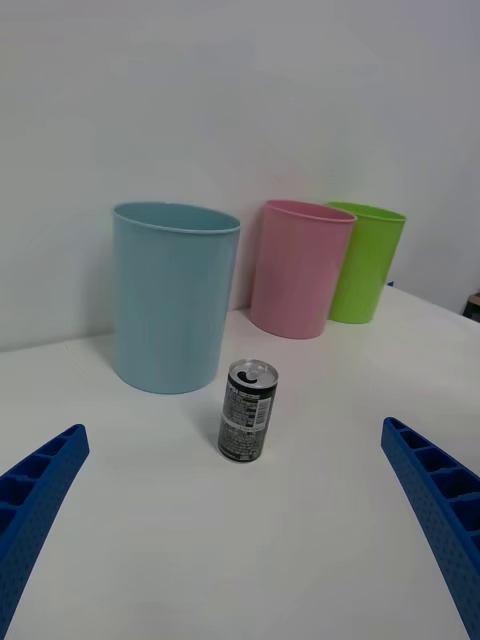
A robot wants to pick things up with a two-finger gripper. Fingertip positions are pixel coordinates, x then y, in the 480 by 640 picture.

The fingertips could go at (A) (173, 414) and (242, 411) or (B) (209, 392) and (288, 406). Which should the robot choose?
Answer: B

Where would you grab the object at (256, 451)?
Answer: [[216, 390], [283, 402]]

